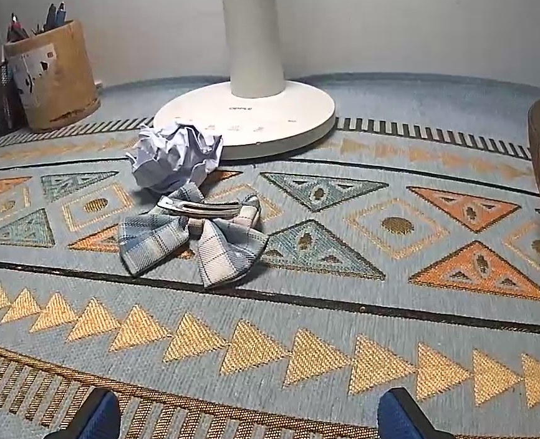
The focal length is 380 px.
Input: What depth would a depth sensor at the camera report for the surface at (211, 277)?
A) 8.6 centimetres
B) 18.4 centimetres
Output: B
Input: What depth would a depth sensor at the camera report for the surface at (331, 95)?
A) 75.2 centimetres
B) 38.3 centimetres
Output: B
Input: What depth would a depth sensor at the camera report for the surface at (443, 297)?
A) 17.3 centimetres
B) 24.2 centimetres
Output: A
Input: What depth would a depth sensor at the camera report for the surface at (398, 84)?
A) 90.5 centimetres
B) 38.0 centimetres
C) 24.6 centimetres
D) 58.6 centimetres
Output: B
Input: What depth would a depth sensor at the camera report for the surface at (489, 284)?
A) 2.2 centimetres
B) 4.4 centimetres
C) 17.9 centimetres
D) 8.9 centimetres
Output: C
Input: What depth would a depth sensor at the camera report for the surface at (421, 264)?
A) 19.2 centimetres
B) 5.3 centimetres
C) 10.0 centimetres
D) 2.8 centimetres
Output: A
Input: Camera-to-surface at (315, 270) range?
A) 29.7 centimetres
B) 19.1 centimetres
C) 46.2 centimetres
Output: B
